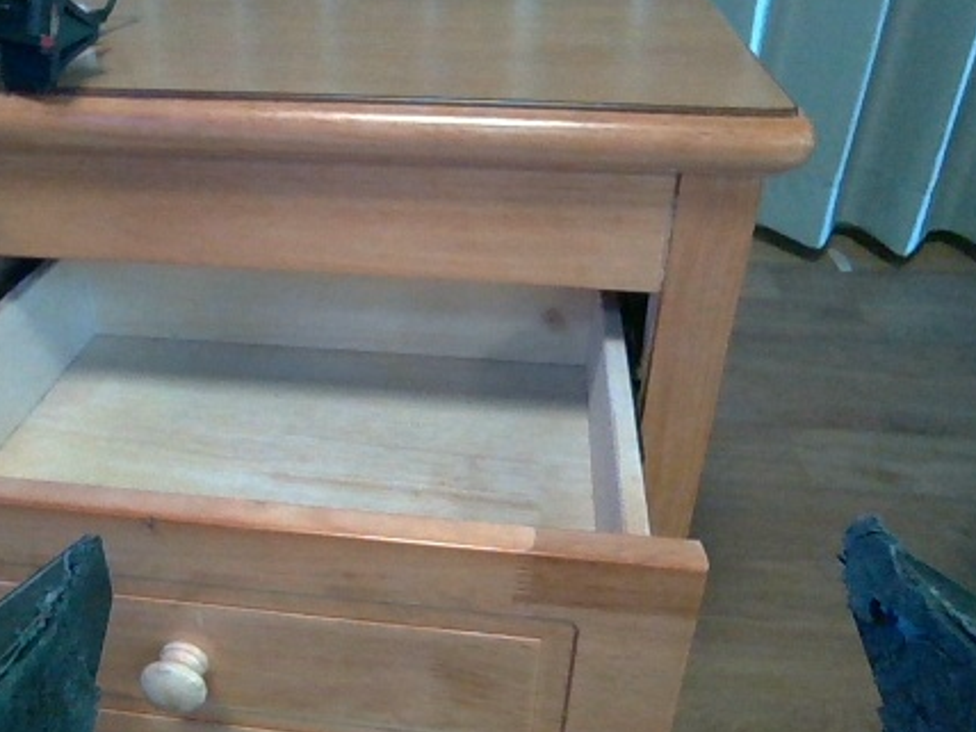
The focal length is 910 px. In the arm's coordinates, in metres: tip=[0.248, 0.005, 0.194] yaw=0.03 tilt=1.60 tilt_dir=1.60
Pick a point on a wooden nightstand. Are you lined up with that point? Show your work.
Wooden nightstand: pixel (350, 213)
Spot straight below the gripper: below the image
Gap right in the image ≈ -0.029 m
Gap up in the image ≈ 0.341 m
Image right, in the arm's axes = (cos(yaw), sin(yaw)) = (cos(0.03), sin(0.03)) = (1.000, 0.030)
Image up, in the arm's axes = (-sin(yaw), cos(yaw)) = (-0.030, 1.000)
Move = gap right × image right + gap up × image up = -0.029 × (1.000, 0.030) + 0.341 × (-0.030, 1.000) = (-0.039, 0.340) m
Goal = tip + move = (0.248, 0.005) + (-0.039, 0.340) = (0.209, 0.345) m
Length of the move = √((-0.039)² + 0.340²) = 0.342 m
Lined up (within 0.02 m)? 0.342 ≥ 0.02, so no
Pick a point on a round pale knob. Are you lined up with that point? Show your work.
Round pale knob: pixel (172, 680)
Spot straight below the gripper: below the image
Gap right in the image ≈ -0.091 m
Gap up in the image ≈ 0.156 m
Image right, in the arm's axes = (cos(yaw), sin(yaw)) = (cos(0.03), sin(0.03)) = (1.000, 0.030)
Image up, in the arm's axes = (-sin(yaw), cos(yaw)) = (-0.030, 1.000)
Move = gap right × image right + gap up × image up = -0.091 × (1.000, 0.030) + 0.156 × (-0.030, 1.000) = (-0.096, 0.153) m
Goal = tip + move = (0.248, 0.005) + (-0.096, 0.153) = (0.152, 0.158) m
Length of the move = √((-0.096)² + 0.153²) = 0.181 m
Lined up (within 0.02 m)? 0.181 ≥ 0.02, so no
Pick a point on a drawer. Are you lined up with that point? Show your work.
Drawer: pixel (359, 491)
Spot straight below the gripper: below the image
Gap right in the image ≈ -0.030 m
Gap up in the image ≈ 0.316 m
Image right, in the arm's axes = (cos(yaw), sin(yaw)) = (cos(0.03), sin(0.03)) = (1.000, 0.030)
Image up, in the arm's axes = (-sin(yaw), cos(yaw)) = (-0.030, 1.000)
Move = gap right × image right + gap up × image up = -0.030 × (1.000, 0.030) + 0.316 × (-0.030, 1.000) = (-0.039, 0.315) m
Goal = tip + move = (0.248, 0.005) + (-0.039, 0.315) = (0.209, 0.320) m
Length of the move = √((-0.039)² + 0.315²) = 0.317 m
Lined up (within 0.02 m)? 0.317 ≥ 0.02, so no
